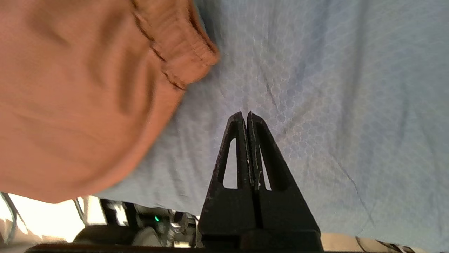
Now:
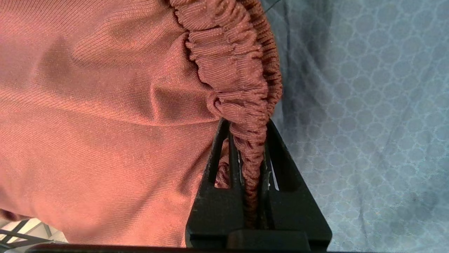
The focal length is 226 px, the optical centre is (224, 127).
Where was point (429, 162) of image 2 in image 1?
[294, 42]
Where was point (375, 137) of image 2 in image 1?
[261, 31]
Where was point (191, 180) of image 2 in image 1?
[155, 93]
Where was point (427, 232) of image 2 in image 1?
[306, 90]
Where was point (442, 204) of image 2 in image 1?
[307, 68]
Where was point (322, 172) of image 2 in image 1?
[238, 63]
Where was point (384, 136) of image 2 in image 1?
[266, 30]
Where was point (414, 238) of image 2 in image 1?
[302, 97]
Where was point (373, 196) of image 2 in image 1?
[271, 74]
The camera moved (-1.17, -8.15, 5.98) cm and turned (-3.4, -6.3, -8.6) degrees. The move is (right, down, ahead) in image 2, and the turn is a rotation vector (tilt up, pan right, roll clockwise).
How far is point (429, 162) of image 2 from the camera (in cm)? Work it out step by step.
In image 1: (294, 42)
Lens distortion: small
Corrected for the turn = (294, 42) rotated by (3.4, 6.3, 8.6) degrees = (338, 36)
Shift in y = 36 - 162 = -126 px
Pixels from centre = 36 - 127 = -91 px
Depth = (focal length * move down - pixels from centre * move ahead) / shift = (226 * (-8.15) - (-91) * 5.98) / (-126) = (-1841.9 - (-544.18)) / (-126) = -1297.72 / (-126) = 10.3 cm
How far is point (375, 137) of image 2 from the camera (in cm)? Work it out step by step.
In image 1: (261, 31)
Lens distortion: small
Corrected for the turn = (261, 31) rotated by (3.4, 6.3, 8.6) degrees = (304, 21)
Shift in y = 21 - 137 = -116 px
Pixels from centre = 21 - 127 = -106 px
Depth = (focal length * move down - pixels from centre * move ahead) / shift = (226 * (-8.15) - (-106) * 5.98) / (-116) = (-1841.9 - (-633.88)) / (-116) = -1208.02 / (-116) = 10.4 cm
